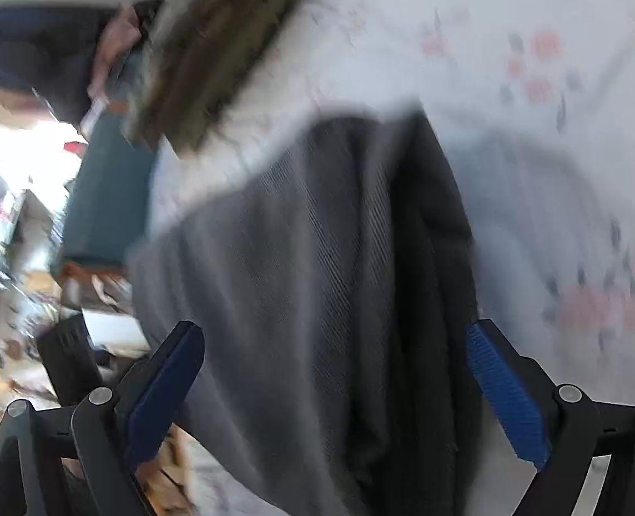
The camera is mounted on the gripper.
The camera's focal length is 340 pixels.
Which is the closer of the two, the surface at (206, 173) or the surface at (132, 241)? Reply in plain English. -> Pretty sure it's the surface at (206, 173).
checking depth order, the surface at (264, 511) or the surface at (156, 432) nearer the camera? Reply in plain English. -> The surface at (156, 432).
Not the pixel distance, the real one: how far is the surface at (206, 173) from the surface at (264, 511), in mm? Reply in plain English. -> About 417mm, straight-line.
